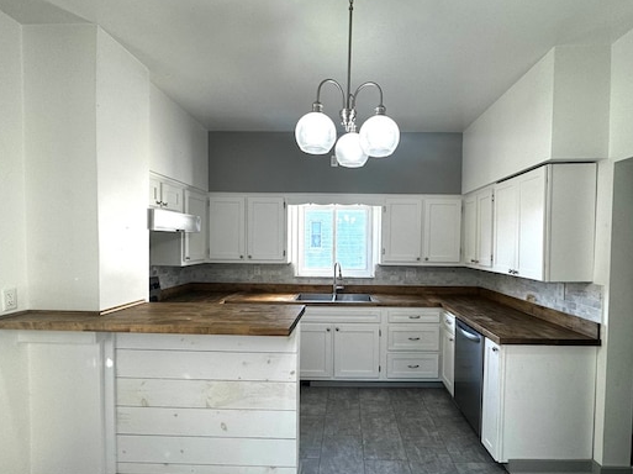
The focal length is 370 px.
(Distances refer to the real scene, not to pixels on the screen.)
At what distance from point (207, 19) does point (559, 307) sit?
2.97m

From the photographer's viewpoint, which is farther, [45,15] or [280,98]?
[280,98]

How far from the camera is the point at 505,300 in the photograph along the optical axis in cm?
349

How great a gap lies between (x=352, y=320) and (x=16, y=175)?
2.80 metres

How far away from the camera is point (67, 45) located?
2303mm

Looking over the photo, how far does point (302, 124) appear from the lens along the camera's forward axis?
1.70m

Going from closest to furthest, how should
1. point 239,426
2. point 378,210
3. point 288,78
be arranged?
point 239,426 → point 288,78 → point 378,210

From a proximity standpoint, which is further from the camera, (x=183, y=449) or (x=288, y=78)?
(x=288, y=78)

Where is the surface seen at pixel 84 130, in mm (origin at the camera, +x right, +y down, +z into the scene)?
(-1328, -607, 2283)

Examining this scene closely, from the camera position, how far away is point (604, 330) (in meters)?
2.19

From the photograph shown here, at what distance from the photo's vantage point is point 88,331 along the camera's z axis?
6.91 feet

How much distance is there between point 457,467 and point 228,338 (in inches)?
68.0

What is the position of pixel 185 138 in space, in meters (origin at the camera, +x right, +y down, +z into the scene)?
(-1.22, -0.91, 3.68)

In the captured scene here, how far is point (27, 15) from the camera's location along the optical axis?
7.29 feet

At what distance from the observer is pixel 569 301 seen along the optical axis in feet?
8.26

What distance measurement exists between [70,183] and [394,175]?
301cm

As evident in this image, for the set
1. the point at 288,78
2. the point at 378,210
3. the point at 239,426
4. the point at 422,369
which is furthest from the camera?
the point at 378,210

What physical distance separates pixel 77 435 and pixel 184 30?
2.42 meters

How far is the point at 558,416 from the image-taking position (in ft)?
7.39

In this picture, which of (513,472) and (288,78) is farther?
(288,78)

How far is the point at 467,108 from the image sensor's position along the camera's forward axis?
133 inches

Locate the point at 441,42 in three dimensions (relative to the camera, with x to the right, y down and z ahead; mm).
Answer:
(758, -1166, 2293)

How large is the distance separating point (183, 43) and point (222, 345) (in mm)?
1861
